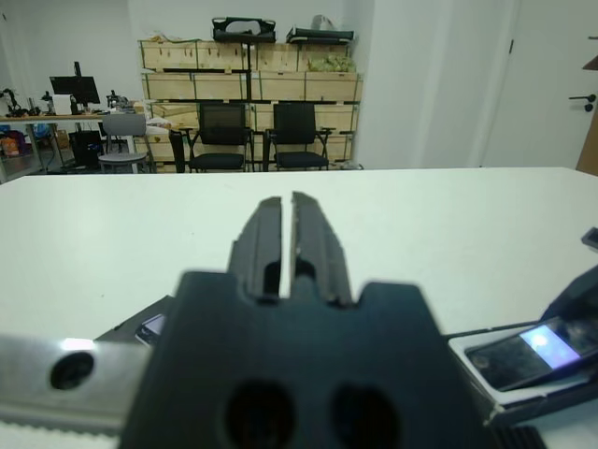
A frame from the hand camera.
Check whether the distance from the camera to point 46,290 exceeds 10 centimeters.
yes

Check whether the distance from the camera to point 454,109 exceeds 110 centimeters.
yes

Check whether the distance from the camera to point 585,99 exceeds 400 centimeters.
no

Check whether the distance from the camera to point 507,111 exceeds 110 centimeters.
yes

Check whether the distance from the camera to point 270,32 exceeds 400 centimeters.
no

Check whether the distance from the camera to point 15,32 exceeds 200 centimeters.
yes

